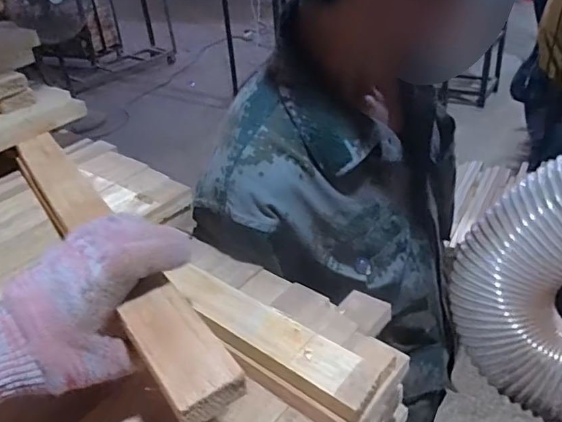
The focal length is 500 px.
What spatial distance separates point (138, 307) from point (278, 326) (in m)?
0.123

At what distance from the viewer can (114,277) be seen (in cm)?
32.2

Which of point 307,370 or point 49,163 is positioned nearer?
point 307,370

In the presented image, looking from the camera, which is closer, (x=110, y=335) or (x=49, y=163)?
(x=110, y=335)

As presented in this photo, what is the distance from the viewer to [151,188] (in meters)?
0.547

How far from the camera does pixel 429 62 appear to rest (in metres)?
0.530

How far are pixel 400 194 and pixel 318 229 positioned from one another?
0.122 metres

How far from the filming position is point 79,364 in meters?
0.330

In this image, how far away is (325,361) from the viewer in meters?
0.378

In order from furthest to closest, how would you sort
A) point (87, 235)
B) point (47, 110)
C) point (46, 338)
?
point (47, 110) → point (87, 235) → point (46, 338)

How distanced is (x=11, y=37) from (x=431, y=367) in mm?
729

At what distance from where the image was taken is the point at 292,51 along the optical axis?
0.490m

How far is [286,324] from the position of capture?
41.2cm

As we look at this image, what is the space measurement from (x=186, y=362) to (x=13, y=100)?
0.441 m

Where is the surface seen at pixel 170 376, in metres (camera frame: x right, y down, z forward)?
(-0.063, 0.094, 0.285)

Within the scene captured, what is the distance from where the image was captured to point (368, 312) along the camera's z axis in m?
0.491

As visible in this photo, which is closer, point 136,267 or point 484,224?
point 136,267

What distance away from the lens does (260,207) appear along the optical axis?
0.495 meters

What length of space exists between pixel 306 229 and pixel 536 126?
1497 mm

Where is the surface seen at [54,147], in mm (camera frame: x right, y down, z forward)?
(-264, -74, 567)

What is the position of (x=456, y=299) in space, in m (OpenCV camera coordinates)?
(0.249, 0.125, 0.728)

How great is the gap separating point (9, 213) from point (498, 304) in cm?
61.4

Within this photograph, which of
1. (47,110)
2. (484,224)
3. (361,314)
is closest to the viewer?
(361,314)
